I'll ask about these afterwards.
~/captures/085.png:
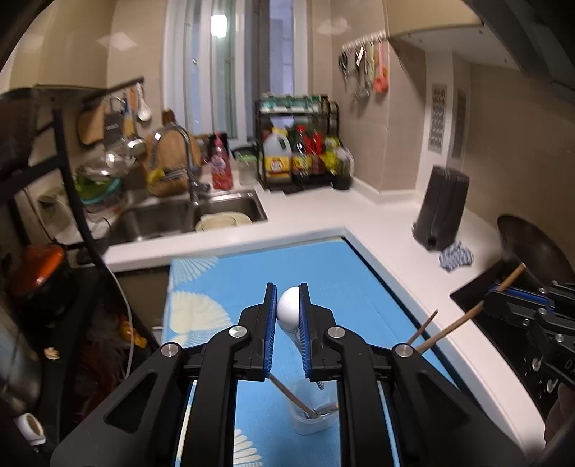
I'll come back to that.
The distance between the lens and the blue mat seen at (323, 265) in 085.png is 602 millimetres.
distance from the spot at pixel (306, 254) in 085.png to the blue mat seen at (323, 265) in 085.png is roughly 66 millimetres
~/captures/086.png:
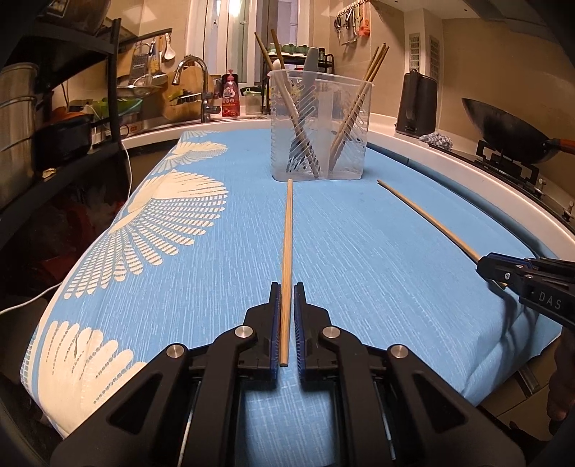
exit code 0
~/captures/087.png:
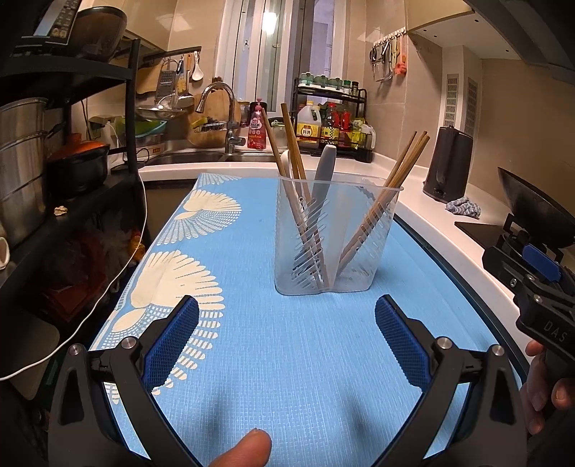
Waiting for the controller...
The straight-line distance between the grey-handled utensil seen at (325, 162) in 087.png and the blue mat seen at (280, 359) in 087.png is 204 millimetres.
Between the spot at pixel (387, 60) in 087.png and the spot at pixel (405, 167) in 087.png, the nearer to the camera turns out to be the spot at pixel (405, 167) in 087.png.
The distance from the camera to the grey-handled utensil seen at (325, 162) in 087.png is 208 millimetres.
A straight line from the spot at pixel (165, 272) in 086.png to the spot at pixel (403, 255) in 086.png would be 186 millimetres long.
